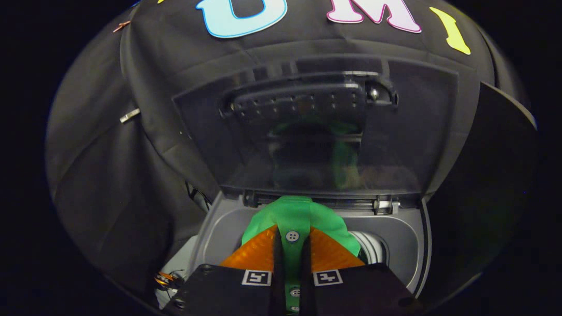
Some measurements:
### Work out how far the point at x=404, y=240 is from the camera's viewpoint.
175 mm

### How far is the point at x=226, y=66 beyond the point at x=202, y=139 as seen from the camera?
227 mm

### I'm trying to tell which is farther from the camera, the point at x=211, y=156 or the point at x=376, y=175.
the point at x=211, y=156

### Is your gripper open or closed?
It looks nearly closed.

### What is the depth value of the point at x=405, y=237?
176 mm

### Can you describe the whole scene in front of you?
A grey appliance-like container stands with its dark, see-through lid raised, and green fabric with a button is at its opening, near my orange-tipped gripper fingers. Black cloth covers the area behind and to the left, with large colourful letters along the top. A dark panel stands on the right.

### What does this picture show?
It shows my gripper with orange fingers at a piece of green buttoned fabric in a grey container with its lid up, in front of black cloth.

